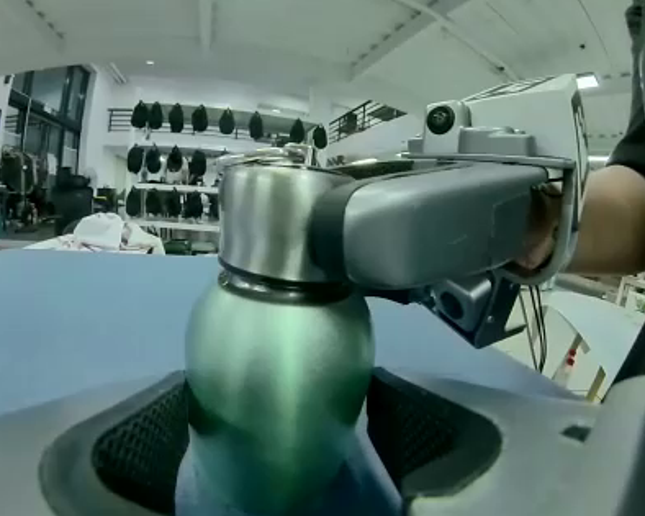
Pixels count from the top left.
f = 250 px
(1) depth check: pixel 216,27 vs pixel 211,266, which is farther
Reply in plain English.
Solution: Comparing pixel 211,266 and pixel 216,27, the more distant object is pixel 216,27.
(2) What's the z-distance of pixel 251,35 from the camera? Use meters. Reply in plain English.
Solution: Measured from the camera, pixel 251,35 is 2.18 meters away.
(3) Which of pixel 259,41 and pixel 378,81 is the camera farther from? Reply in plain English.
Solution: Ranking pixel 259,41 and pixel 378,81 by depth, the farther comes out as pixel 378,81.
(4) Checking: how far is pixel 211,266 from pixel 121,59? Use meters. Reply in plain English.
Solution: The 3D distance between pixel 211,266 and pixel 121,59 comes to 3.63 meters.
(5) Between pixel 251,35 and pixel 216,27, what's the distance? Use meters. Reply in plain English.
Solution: As the crow flies, pixel 251,35 to pixel 216,27 is 0.41 meters.
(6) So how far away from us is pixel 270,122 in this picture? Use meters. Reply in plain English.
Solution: The scene depth at pixel 270,122 is 2.32 meters.
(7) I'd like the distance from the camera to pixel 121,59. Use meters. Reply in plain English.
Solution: The camera is separated from pixel 121,59 by 1.90 meters.
